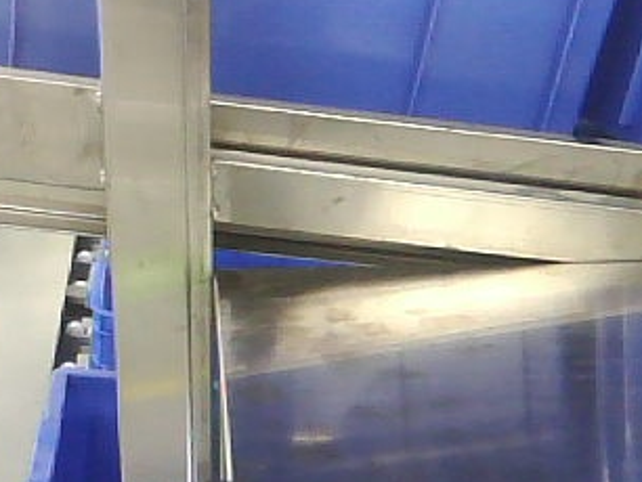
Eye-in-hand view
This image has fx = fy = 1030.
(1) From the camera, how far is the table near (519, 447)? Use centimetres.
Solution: It's roughly 45.7 centimetres from the lens.
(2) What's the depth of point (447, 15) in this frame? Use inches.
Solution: I'd say 29.8 inches.
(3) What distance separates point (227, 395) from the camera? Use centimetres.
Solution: Maybe 49.2 centimetres.
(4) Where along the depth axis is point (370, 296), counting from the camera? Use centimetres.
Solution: I'd estimate 61.4 centimetres.
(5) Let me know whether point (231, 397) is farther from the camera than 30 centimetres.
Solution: Yes.
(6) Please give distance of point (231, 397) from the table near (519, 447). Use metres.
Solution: roughly 0.131 metres
